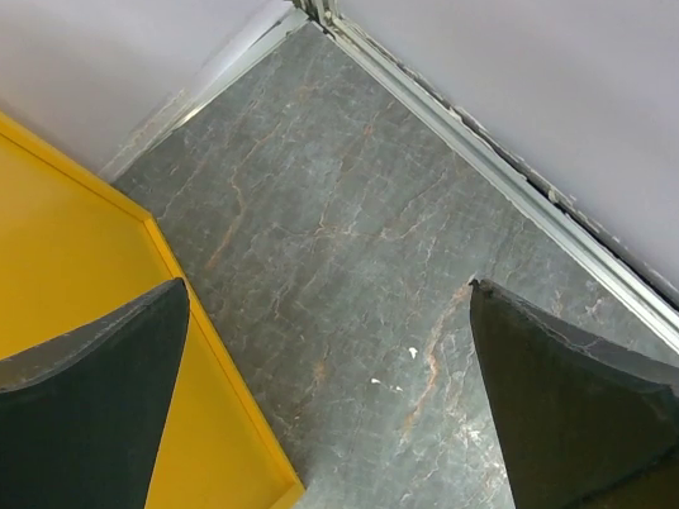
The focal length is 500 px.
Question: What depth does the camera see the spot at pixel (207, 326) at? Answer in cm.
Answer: Its depth is about 51.2 cm.

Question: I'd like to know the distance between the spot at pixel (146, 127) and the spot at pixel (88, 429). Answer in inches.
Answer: I'd say 22.0 in.

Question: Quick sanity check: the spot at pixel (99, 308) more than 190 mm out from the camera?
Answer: yes

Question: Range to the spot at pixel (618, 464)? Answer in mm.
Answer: I'd say 74 mm.

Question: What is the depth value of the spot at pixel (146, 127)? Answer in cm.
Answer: Its depth is about 58.3 cm.

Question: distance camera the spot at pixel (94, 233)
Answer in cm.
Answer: Approximately 40.1 cm.

